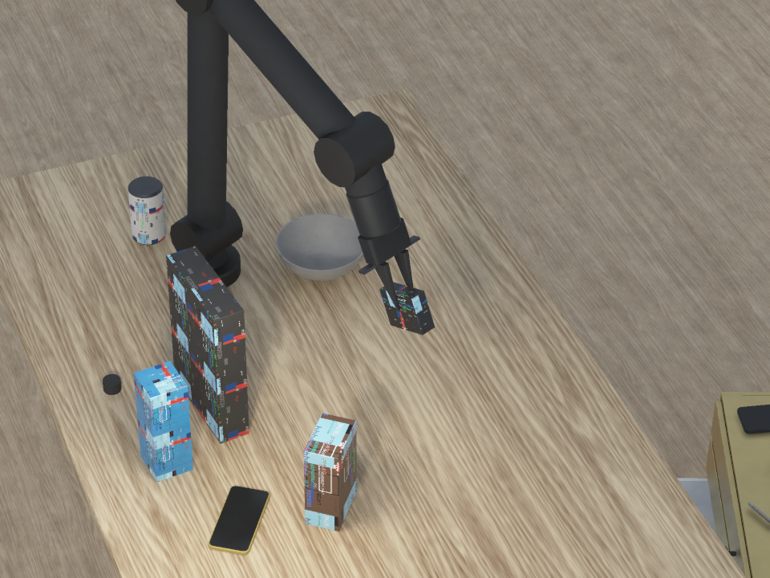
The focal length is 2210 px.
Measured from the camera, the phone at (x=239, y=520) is three hundred sixty-eight centimetres away.
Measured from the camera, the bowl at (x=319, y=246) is four hundred twenty-three centimetres away.
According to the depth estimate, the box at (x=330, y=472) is three hundred fifty-nine centimetres from the camera.
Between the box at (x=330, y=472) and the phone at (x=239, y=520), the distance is twenty centimetres.
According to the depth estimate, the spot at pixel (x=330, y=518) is three hundred sixty-six centimetres from the camera.
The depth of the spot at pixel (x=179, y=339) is three hundred eighty-six centimetres.
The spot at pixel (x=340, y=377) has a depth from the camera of three hundred ninety-six centimetres.
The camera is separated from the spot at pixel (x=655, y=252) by five hundred seventy-two centimetres.
